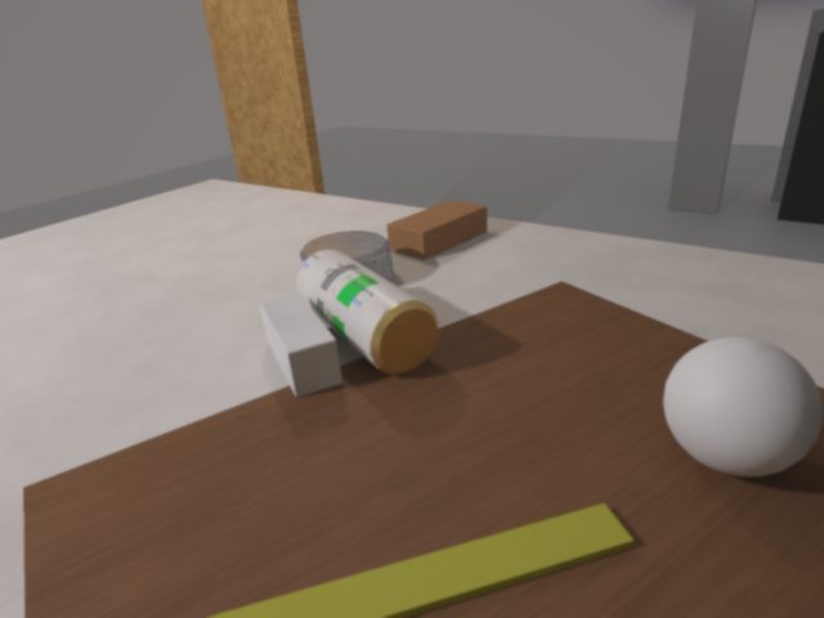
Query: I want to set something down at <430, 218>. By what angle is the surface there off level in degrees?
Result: 0 deg
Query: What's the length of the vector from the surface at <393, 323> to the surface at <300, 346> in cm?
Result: 6.0 cm
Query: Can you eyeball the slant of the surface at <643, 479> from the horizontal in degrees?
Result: 0 deg
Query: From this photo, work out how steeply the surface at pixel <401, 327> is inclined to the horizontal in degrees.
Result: 90 deg
